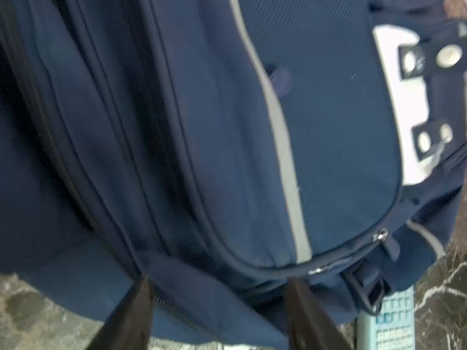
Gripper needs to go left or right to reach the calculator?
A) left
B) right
B)
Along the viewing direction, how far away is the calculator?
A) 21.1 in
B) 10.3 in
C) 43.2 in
B)
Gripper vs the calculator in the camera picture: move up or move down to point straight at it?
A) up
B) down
B)
